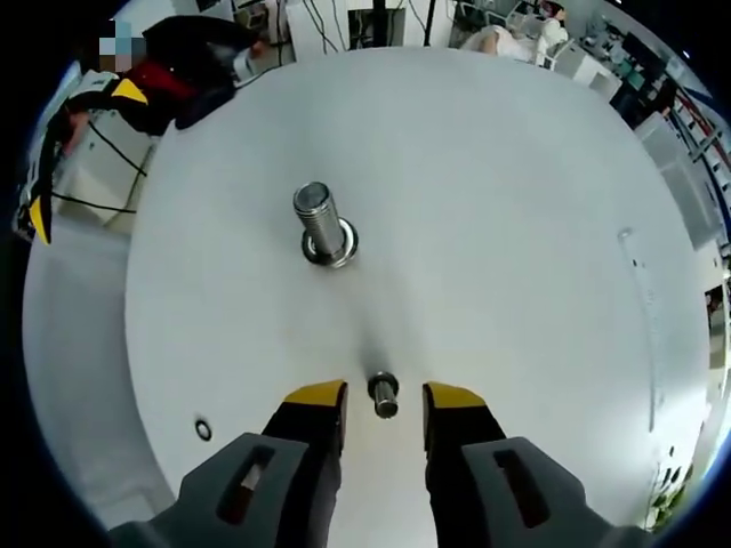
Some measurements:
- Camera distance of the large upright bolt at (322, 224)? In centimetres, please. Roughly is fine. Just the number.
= 12
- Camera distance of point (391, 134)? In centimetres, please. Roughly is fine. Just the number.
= 20
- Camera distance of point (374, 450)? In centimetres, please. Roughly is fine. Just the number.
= 13
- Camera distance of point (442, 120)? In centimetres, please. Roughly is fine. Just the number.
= 21
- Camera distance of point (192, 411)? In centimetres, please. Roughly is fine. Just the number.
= 13
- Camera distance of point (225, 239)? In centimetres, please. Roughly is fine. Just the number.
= 17
